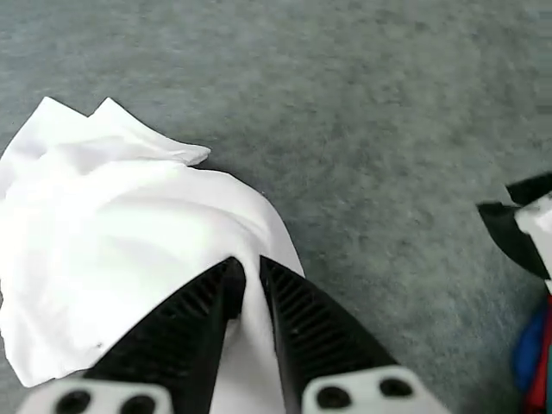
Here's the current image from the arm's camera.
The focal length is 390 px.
- Estimate how far from the lens the spot at pixel <204, 28> is. A rough figure will do.
- 13 in
- Given the spot at pixel <188, 297> and the spot at pixel <353, 260>, return the one closer to the camera.
- The spot at pixel <188, 297>
- How much distance separates the camera from the spot at pixel <194, 301>? A rough figure will do.
- 4 in
- Estimate how far from the lens the spot at pixel <262, 162> is. A rough figure will do.
- 12 in
- what is distance between the spot at pixel <514, 379> and the spot at pixel <188, 297>
A rough figure will do.
- 12 in
- What's the distance between the spot at pixel <194, 301> and the spot at pixel <204, 28>? A rough figure will do.
- 11 in
